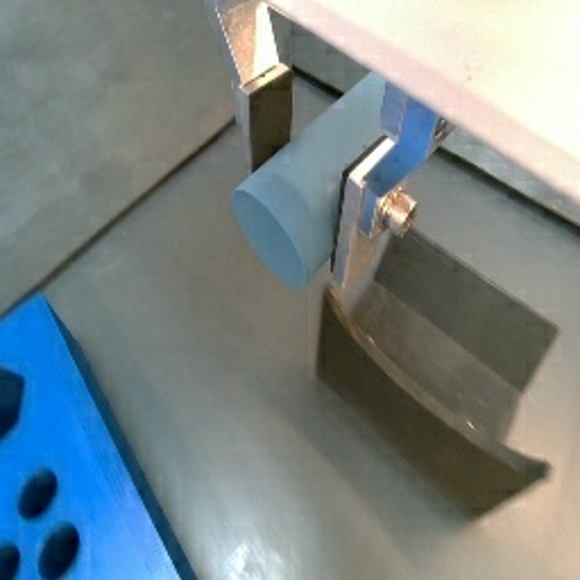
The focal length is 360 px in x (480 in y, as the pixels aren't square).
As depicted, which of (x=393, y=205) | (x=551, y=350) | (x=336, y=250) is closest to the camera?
(x=393, y=205)

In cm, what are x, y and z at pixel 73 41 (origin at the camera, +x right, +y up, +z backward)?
(-17.9, 16.1, -30.0)

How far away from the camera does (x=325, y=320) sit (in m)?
0.210

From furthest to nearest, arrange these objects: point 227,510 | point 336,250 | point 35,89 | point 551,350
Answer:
point 35,89, point 551,350, point 227,510, point 336,250

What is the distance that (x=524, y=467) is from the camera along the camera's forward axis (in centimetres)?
15.9

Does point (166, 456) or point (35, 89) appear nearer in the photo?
point (166, 456)

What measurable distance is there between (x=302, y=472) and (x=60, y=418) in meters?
0.144

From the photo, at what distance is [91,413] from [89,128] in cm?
20.5

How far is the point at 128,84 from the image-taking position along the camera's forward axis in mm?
324

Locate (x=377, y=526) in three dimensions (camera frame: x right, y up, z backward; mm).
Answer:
(57, -106, -212)

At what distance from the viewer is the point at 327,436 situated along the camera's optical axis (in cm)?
23.7

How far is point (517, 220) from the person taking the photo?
321mm

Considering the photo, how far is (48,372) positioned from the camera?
0.206 m

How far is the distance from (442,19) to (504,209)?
31.5 centimetres

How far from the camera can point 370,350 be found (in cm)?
19.8

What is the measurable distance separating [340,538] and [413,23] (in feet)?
0.674

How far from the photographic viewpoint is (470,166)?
347 millimetres

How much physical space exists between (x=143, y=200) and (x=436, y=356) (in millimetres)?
279

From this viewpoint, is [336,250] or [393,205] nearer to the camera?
[393,205]

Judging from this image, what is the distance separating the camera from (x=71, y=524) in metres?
0.171

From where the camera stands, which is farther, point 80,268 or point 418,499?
point 80,268

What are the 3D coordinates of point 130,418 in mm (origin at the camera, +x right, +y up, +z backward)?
(-106, -65, -245)

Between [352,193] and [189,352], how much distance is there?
0.188 metres
